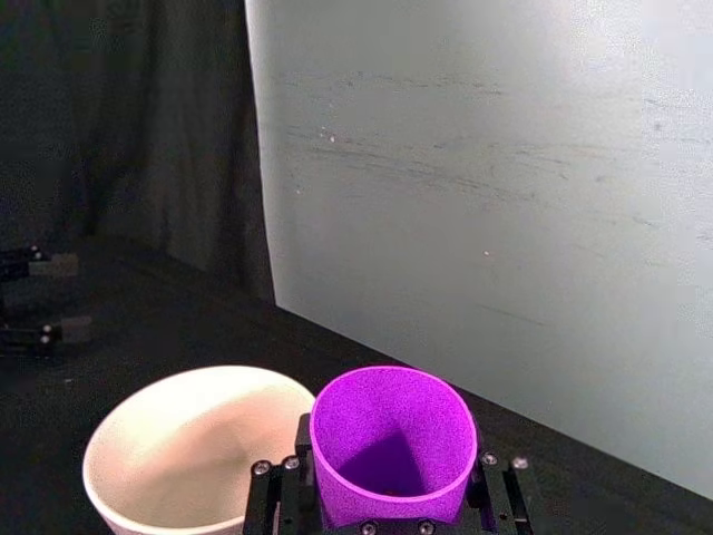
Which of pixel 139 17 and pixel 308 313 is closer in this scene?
pixel 139 17

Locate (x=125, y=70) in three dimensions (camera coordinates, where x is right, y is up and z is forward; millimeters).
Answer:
(-404, 345, 761)

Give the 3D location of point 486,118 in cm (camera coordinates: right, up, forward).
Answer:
(19.2, 22.0, 64.3)

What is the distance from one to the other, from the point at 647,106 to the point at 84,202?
89.3 centimetres

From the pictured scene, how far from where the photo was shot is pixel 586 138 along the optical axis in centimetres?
57.4

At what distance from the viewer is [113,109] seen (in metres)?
0.772

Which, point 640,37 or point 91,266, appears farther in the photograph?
point 91,266

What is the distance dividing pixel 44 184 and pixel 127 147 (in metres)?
0.151

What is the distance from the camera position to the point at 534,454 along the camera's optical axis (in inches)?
14.12

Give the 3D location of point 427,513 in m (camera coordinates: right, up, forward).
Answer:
(0.018, -0.063, 0.112)

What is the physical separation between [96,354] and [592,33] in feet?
2.269

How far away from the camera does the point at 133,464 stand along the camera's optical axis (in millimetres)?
270

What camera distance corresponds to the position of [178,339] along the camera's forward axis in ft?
1.611

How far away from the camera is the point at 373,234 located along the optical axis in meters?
0.820

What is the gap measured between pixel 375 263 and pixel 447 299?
0.504ft

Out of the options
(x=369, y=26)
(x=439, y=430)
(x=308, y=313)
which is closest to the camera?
(x=439, y=430)

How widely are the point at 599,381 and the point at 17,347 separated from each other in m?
0.697

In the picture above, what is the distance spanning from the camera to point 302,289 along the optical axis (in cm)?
97.7

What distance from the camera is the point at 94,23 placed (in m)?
0.715

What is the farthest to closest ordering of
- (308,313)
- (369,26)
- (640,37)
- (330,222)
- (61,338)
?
(308,313) → (330,222) → (369,26) → (640,37) → (61,338)

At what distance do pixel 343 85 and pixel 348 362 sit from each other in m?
0.529

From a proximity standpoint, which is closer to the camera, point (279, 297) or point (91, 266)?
point (91, 266)

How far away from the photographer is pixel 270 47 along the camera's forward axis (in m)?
0.853
